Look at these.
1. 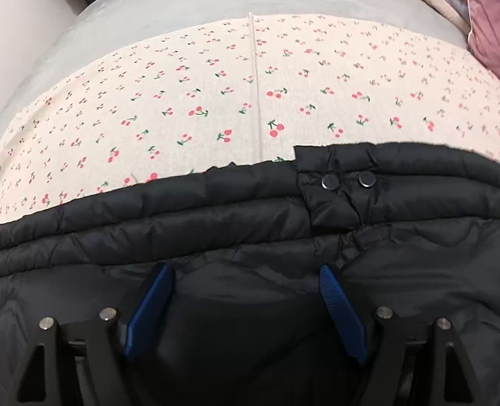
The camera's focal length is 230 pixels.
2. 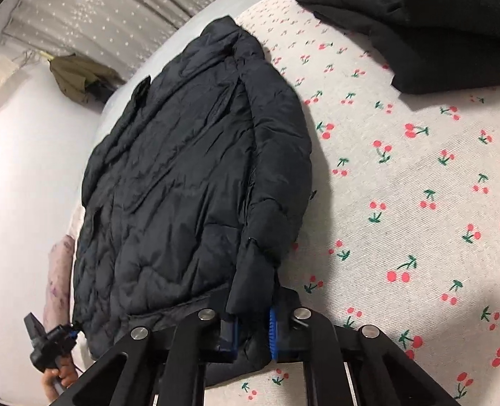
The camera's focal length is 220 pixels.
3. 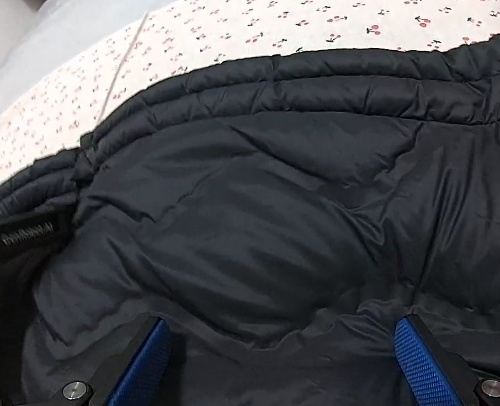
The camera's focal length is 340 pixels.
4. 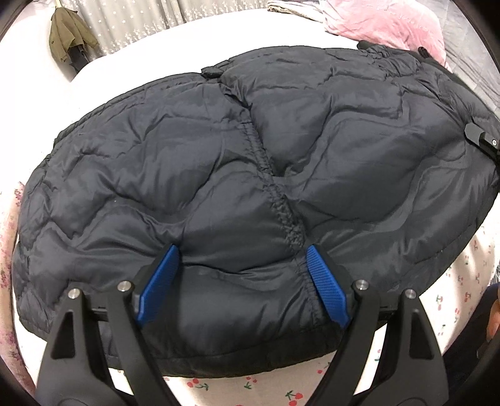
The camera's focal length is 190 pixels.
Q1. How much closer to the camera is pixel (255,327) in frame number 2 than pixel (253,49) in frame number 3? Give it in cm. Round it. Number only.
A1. 21

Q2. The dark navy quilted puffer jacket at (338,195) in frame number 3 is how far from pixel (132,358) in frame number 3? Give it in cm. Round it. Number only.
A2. 11

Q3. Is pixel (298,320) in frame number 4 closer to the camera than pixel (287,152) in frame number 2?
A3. yep

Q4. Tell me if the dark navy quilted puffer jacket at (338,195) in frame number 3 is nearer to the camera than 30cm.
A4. yep

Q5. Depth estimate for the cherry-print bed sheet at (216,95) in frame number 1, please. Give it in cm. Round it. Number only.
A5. 20

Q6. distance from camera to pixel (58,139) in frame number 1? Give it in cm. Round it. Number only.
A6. 22

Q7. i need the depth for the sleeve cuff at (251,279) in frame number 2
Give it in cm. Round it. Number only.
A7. 9

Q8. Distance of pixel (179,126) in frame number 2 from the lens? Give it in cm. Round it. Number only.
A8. 25

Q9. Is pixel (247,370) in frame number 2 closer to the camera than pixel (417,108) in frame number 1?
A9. yep

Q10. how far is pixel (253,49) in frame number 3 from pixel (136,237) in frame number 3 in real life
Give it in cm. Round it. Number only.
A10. 22

